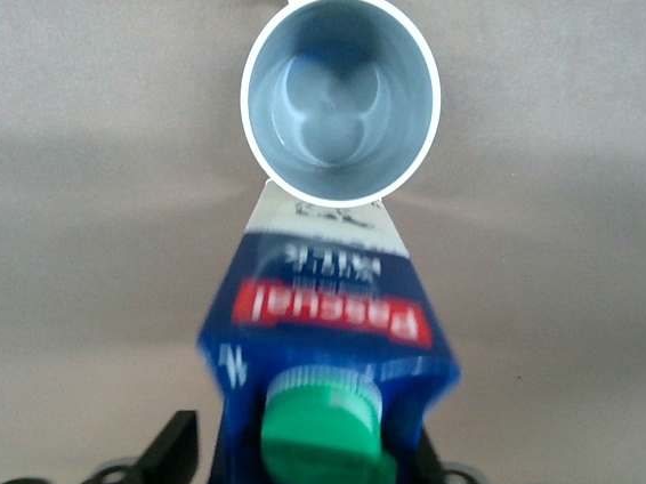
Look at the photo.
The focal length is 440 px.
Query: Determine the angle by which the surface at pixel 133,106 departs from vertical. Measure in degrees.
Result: 90
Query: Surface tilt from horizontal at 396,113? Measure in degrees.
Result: 84
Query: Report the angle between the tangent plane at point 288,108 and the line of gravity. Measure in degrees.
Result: 79
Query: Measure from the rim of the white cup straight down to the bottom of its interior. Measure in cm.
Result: 10.0
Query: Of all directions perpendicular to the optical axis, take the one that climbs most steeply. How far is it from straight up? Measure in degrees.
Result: 74
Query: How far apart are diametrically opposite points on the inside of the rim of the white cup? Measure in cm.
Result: 7.6
